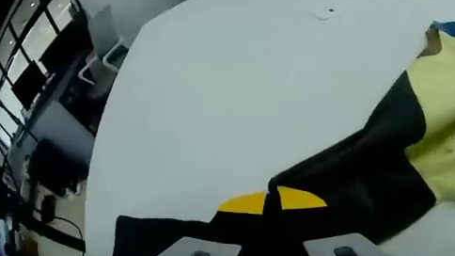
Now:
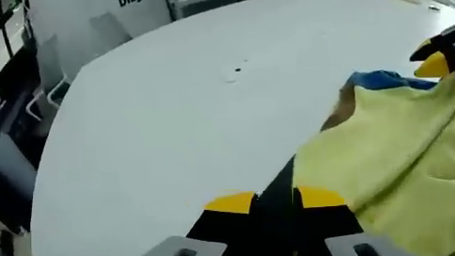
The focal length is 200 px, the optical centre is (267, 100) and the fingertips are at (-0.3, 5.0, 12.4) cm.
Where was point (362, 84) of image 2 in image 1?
[444, 30]
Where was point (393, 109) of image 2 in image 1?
out of view
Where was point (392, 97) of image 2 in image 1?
out of view
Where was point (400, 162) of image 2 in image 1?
out of view
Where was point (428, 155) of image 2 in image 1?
out of view
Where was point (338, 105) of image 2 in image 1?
[427, 44]
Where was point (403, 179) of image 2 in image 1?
out of view
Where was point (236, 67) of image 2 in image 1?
[328, 8]
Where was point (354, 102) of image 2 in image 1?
[440, 42]
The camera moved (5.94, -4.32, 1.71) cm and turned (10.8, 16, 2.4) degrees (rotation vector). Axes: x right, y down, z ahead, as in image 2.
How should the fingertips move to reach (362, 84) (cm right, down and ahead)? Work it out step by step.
In image 1: (444, 30)
Lens distortion: too large to triangulate
Estimated depth: about 25.0 cm
Right of the camera: about 12.8 cm
Down from the camera: about -2.2 cm
Offset = (right, down, depth) - fingertips = (12.8, -2.2, 25.0) - (-0.3, 5.0, 12.4) = (13.1, -7.2, 12.6) cm
Between the fingers? no
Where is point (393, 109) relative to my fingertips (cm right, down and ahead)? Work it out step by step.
In image 1: out of view, so can't triangulate
Estimated depth: about 20.5 cm
Right of the camera: about 15.0 cm
Down from the camera: about 1.1 cm
Offset = (right, down, depth) - fingertips = (15.0, 1.1, 20.5) - (-0.3, 5.0, 12.4) = (15.3, -3.9, 8.1) cm
Between the fingers? no
